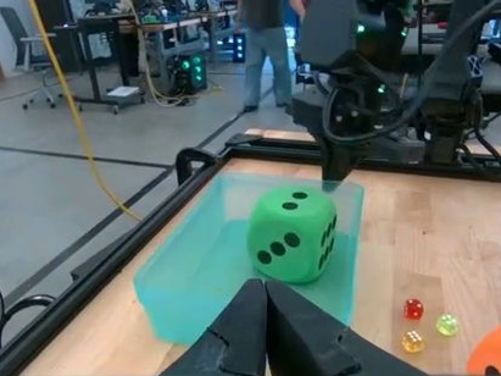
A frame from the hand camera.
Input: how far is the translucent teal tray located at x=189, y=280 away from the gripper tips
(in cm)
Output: Around 33.0 cm to the translucent teal tray located at x=189, y=280.
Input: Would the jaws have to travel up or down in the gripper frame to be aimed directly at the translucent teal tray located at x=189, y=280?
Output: In the gripper frame, the vertical direction toward the translucent teal tray located at x=189, y=280 is down.
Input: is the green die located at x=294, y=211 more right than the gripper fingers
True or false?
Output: True.
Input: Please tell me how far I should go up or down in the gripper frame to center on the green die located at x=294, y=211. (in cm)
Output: For the arm to point straight at the green die located at x=294, y=211, its up/down shift in the gripper's own frame is 6.8 cm down.
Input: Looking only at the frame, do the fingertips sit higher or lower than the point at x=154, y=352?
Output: In the frame, the fingertips appear higher than the point at x=154, y=352.
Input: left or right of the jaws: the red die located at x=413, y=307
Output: I'd say right.
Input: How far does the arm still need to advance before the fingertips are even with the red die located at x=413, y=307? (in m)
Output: Close to 0.226 m.
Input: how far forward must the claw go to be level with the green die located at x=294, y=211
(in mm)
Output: Approx. 279 mm.
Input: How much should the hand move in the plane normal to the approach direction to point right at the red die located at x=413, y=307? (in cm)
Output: The sideways and vertical offset from the gripper's axis to the red die located at x=413, y=307 is 16.6 cm right and 14.5 cm down.
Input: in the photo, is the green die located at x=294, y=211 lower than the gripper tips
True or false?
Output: False.
